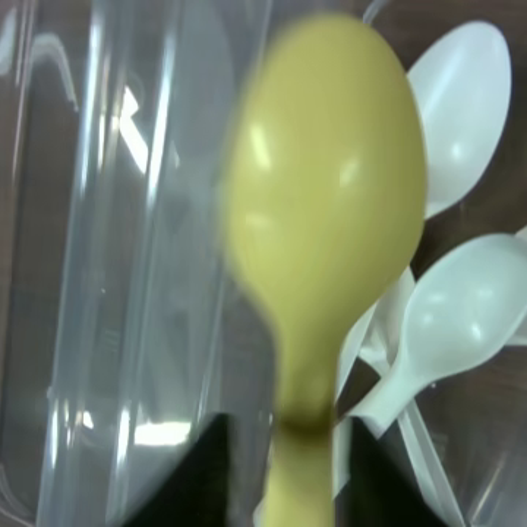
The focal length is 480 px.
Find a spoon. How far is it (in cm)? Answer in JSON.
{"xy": [460, 73], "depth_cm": 14.8}
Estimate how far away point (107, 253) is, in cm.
21.4
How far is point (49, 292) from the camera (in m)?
0.226
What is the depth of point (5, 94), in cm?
21.9
